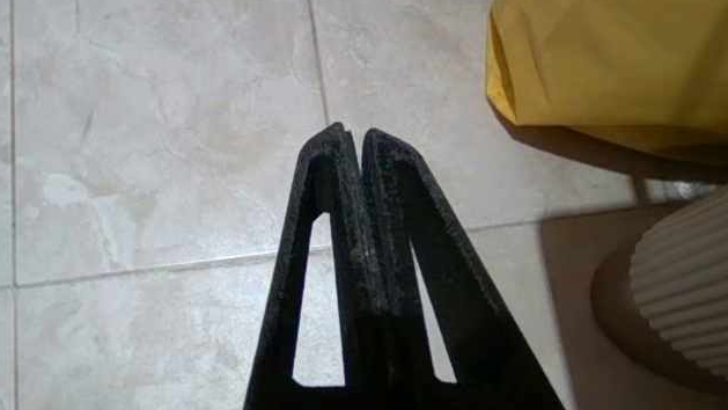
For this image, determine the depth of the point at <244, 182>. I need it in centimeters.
70.9 cm
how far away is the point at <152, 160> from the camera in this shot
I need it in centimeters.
70.7 cm
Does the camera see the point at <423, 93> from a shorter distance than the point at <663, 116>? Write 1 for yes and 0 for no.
0
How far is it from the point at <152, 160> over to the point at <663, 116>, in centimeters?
45.2 cm
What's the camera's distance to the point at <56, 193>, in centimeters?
69.1 cm
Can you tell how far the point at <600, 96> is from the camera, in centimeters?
60.6 cm
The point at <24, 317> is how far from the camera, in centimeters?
66.0 cm
